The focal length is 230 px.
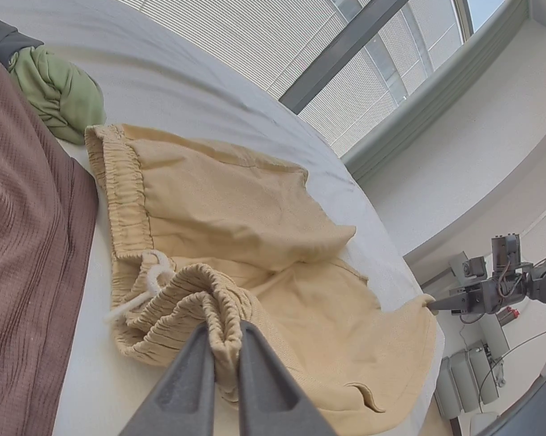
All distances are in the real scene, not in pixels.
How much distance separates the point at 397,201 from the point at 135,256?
7.145ft

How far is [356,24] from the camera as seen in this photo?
1139mm

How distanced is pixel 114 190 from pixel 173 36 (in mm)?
828

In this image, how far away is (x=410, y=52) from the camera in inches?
53.61

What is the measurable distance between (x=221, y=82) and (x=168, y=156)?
1.975 ft

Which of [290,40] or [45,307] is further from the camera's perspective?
[290,40]

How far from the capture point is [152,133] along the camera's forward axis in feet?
0.712

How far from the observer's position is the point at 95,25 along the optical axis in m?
0.304

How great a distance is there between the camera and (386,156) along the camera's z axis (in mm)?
1943

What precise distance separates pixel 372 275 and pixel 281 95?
1.317 m

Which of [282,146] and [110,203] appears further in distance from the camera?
[282,146]

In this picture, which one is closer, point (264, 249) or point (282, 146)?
point (264, 249)

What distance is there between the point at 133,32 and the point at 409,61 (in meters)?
1.847

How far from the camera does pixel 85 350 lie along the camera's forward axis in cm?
10.1

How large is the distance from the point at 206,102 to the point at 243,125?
0.106 metres

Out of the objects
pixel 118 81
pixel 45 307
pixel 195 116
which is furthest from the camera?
pixel 195 116

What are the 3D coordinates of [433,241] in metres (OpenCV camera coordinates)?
(1.450, 0.223, 1.936)

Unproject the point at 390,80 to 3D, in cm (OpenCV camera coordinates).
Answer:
(92.1, -99.0, 151.6)

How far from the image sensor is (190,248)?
180 mm

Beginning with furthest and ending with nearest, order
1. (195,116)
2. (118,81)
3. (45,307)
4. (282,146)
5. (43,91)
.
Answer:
1. (282,146)
2. (195,116)
3. (118,81)
4. (43,91)
5. (45,307)

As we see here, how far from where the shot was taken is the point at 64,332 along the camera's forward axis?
9.3 cm

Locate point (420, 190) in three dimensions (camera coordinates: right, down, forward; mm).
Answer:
(1264, -211, 1858)

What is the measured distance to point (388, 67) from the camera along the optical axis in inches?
55.86
